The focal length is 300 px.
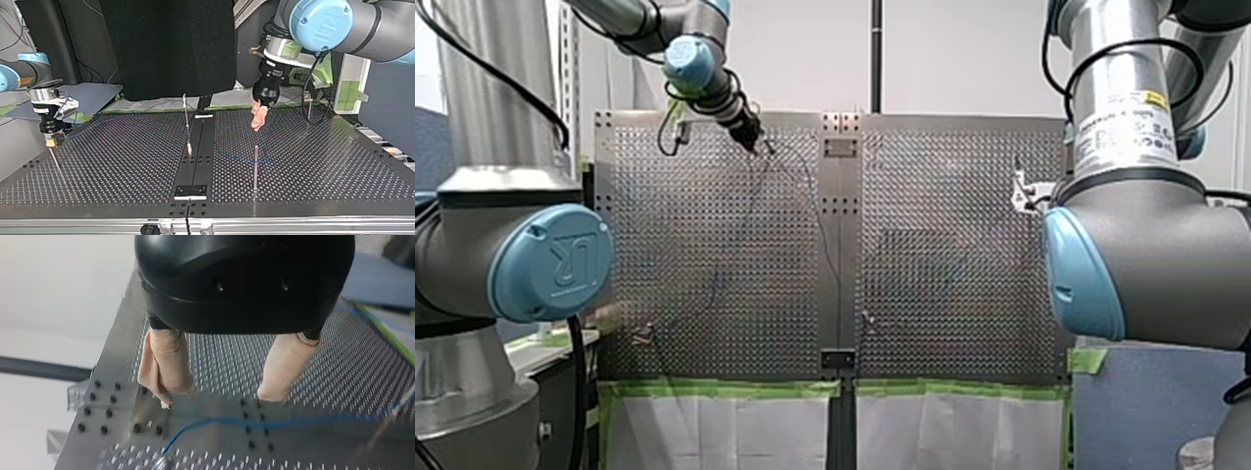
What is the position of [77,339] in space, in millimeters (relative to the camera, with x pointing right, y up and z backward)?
(-749, 120, -1666)

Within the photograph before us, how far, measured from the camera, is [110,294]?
1546mm

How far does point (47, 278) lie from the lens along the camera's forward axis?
58.26 inches

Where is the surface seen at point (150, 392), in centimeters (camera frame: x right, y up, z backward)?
(-9.9, -5.1, -48.5)

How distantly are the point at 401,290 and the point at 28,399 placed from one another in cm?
167.3

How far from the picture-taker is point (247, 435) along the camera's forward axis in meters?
0.463

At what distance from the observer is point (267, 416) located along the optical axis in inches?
20.01

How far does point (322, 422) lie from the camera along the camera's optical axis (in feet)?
1.744

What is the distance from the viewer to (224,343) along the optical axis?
2.224 feet

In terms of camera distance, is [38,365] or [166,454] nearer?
[166,454]

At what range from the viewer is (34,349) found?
152.5cm

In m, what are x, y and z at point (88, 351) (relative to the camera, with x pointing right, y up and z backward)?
(-0.659, 0.053, -1.605)

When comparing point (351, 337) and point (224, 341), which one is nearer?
point (224, 341)

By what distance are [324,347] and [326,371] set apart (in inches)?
4.89

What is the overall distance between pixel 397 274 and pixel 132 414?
4.895 feet

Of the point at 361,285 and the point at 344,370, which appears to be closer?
the point at 344,370

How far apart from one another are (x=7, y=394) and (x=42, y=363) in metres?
0.935

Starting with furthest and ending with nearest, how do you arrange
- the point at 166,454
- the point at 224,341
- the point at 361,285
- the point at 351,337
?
the point at 361,285
the point at 351,337
the point at 224,341
the point at 166,454

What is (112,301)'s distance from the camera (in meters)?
1.567

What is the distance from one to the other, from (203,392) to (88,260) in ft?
3.991

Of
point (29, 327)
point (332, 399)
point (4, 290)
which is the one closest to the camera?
point (332, 399)

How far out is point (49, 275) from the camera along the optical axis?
4.828 ft

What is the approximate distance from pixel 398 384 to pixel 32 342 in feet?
5.342
